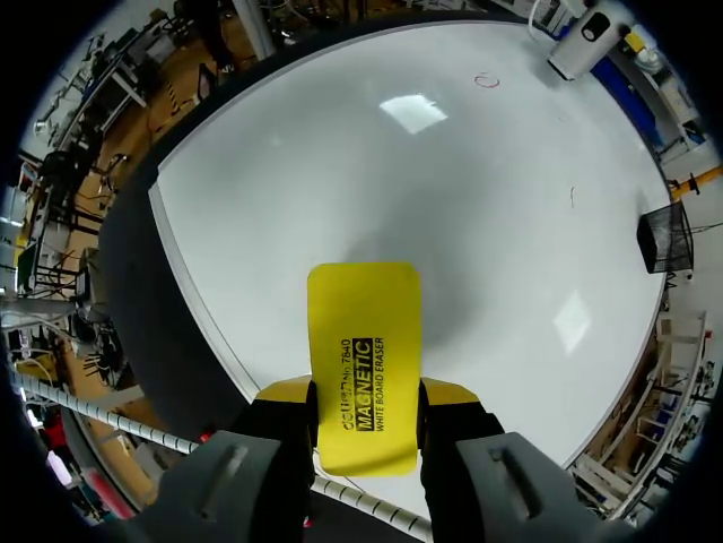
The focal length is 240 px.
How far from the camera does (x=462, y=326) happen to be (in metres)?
0.16

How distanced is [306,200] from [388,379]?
13.6 centimetres

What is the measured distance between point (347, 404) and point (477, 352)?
11.3 centimetres

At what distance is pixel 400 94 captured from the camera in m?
0.18

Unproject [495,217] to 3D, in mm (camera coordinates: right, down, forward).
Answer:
(101, -47, 165)

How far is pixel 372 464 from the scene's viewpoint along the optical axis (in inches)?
3.26

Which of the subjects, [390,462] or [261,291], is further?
[261,291]

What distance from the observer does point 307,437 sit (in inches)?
2.57

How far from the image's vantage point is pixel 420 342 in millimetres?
91

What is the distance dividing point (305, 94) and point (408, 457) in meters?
0.29

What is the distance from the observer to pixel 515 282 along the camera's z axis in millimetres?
160

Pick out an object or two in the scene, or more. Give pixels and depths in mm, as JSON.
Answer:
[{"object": "eraser", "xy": [364, 362], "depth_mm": 89}]

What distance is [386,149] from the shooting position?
17.0cm

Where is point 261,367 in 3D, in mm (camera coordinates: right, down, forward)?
(-79, 67, 156)

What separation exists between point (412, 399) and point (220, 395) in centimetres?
16.6

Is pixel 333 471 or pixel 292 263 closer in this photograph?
pixel 333 471

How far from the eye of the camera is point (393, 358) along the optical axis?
0.293 ft
